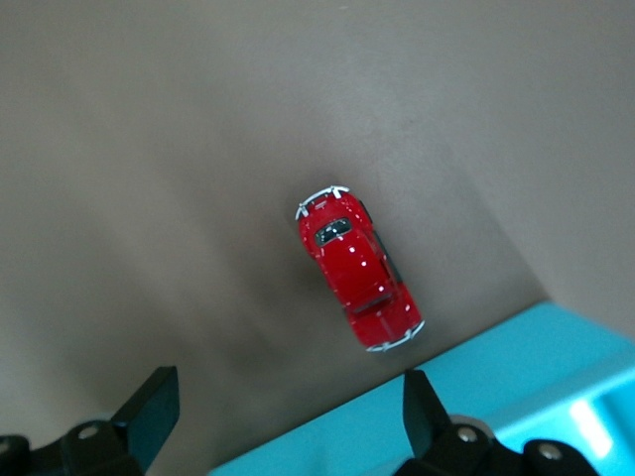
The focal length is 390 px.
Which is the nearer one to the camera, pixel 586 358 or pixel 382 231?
pixel 586 358

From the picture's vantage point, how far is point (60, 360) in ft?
0.999

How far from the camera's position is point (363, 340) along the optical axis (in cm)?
25.6

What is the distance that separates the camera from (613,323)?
0.870 ft

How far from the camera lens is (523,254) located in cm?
26.1

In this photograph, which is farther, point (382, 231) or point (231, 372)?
point (231, 372)

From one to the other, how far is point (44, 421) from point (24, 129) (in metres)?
0.236

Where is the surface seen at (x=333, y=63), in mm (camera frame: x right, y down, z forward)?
(9, -114, 248)

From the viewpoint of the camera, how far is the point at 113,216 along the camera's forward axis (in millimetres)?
278

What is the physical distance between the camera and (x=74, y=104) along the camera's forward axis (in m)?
0.265

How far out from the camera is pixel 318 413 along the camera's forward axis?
295mm

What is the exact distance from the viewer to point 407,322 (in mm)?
250

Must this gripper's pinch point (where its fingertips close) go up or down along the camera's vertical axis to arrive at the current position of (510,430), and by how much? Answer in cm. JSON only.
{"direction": "down", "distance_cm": 2.6}

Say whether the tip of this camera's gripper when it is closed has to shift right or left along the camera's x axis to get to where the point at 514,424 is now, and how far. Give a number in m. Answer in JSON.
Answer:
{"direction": "right", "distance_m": 0.098}

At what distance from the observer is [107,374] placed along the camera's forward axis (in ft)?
0.995

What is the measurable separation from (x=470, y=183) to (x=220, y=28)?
0.636 feet

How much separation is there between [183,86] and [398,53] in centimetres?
14.4

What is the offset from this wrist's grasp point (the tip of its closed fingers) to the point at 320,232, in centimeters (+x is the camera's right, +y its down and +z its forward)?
(1.1, -6.4, 7.6)

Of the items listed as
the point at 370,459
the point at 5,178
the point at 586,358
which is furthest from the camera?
the point at 5,178

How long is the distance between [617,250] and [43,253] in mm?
411

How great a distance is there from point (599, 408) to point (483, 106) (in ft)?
0.760

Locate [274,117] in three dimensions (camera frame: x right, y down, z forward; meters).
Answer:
(-0.031, -0.082, 0.257)

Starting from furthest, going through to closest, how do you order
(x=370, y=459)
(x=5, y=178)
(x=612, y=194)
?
1. (x=5, y=178)
2. (x=612, y=194)
3. (x=370, y=459)

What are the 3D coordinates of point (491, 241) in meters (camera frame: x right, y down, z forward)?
(0.117, 0.001, 0.261)

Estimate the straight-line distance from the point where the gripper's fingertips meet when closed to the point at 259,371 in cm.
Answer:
13.9

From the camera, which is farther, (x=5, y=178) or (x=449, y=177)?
(x=5, y=178)

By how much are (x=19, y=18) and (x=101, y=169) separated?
11.0 cm
